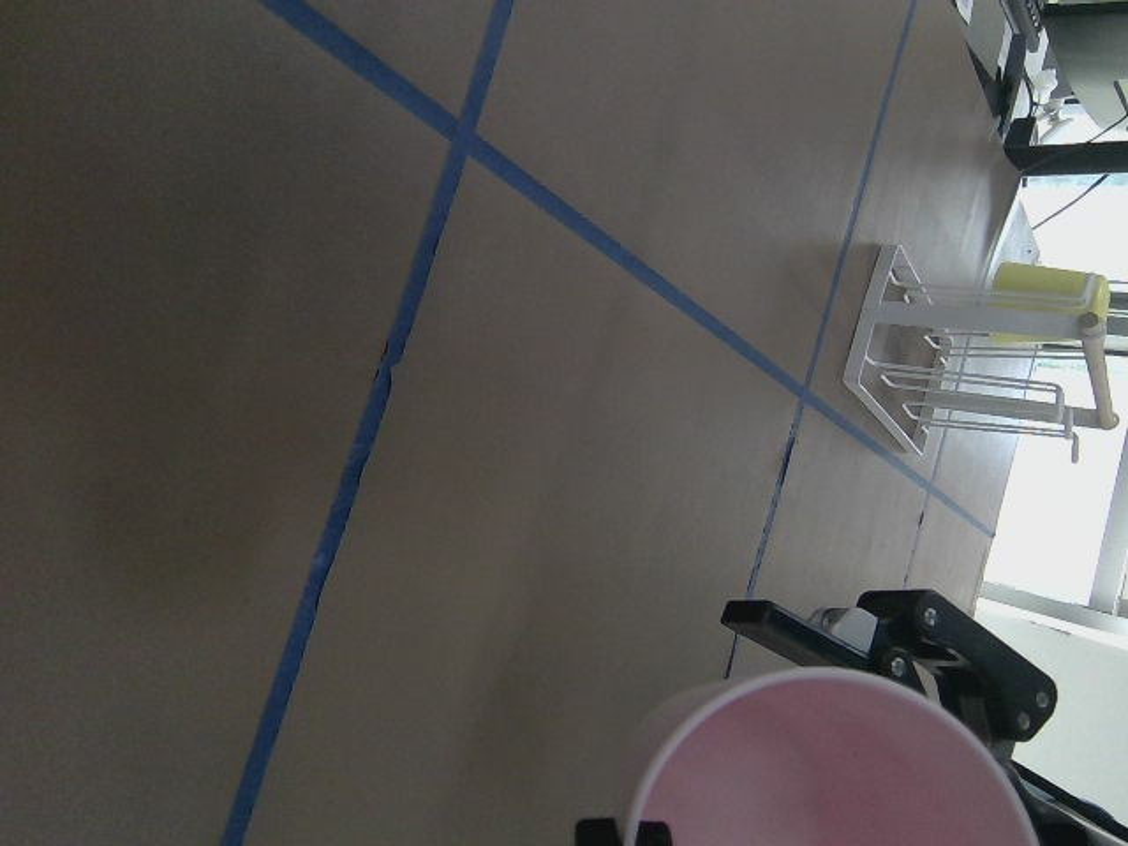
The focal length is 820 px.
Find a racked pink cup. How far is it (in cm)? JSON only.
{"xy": [816, 756], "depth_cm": 23.2}
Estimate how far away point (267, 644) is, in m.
0.31
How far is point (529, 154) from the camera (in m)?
0.37
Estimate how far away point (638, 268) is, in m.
0.45
